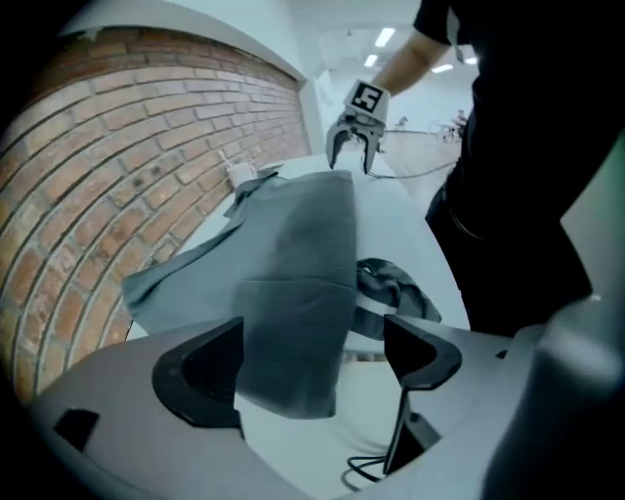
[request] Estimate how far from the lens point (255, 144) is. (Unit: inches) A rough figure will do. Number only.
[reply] 26
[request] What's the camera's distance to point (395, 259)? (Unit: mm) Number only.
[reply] 198
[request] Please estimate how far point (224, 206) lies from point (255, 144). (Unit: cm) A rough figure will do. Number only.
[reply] 45
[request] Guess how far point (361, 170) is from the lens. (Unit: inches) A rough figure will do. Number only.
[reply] 18
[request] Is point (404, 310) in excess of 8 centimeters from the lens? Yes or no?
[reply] yes
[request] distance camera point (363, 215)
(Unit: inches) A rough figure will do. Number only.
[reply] 11
